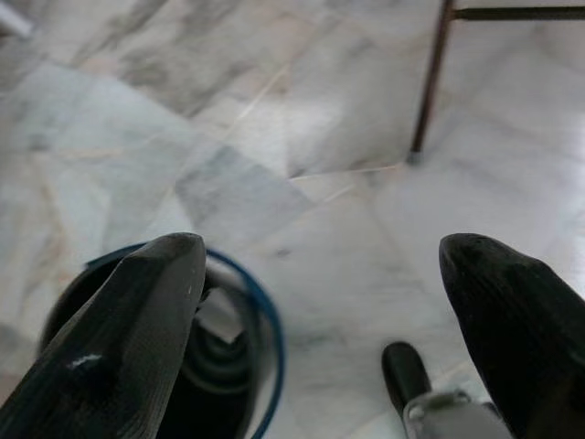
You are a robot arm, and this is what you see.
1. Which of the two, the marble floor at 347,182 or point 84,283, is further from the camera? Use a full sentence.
Ranking the marble floor at 347,182 and point 84,283 by depth, the farther comes out as the marble floor at 347,182.
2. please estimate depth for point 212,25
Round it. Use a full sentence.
Judging by eye, point 212,25 is 85 centimeters from the camera.
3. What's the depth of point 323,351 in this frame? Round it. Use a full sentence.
Relative to the camera, point 323,351 sits at a depth of 68 centimeters.
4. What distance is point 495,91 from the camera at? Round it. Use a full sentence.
The estimated depth of point 495,91 from the camera is 74 centimeters.
